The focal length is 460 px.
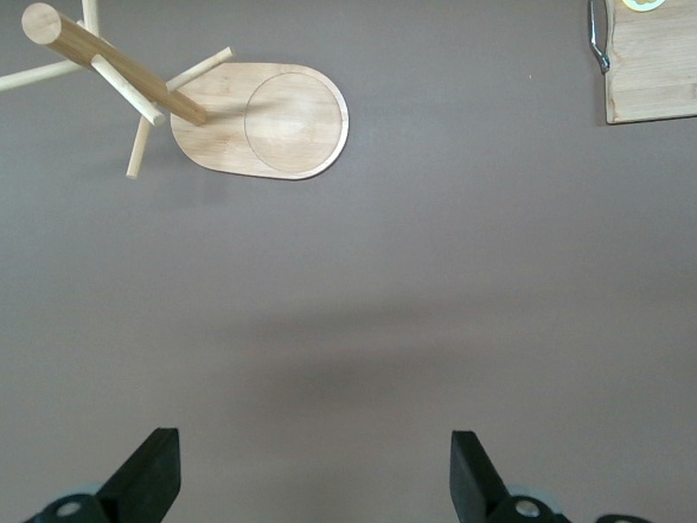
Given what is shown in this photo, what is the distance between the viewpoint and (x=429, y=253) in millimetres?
590

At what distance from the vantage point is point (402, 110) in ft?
1.870

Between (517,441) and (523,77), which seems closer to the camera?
(523,77)

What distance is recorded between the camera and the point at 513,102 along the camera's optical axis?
0.566 meters

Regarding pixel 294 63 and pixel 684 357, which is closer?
pixel 294 63

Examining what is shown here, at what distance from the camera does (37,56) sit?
567mm

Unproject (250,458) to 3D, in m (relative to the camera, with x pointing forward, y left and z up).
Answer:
(0.626, 0.134, -0.270)

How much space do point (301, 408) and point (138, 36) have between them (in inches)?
20.38

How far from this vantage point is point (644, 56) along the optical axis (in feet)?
1.781

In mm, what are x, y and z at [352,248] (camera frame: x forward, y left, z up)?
(591, -5, 17)

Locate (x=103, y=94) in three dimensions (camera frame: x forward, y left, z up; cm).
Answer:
(57.3, 30.7, 21.0)

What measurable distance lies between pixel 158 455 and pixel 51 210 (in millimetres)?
578

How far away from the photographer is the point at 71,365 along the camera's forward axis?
613mm

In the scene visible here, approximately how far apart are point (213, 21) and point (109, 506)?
1.908 feet

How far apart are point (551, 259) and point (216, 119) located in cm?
45.8

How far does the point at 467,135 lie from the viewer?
572mm

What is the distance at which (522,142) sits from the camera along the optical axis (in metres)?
0.572

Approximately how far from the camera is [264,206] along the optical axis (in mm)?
586

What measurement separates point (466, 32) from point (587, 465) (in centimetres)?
58.9

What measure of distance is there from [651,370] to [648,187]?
0.240 m

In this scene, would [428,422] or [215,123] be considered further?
[428,422]
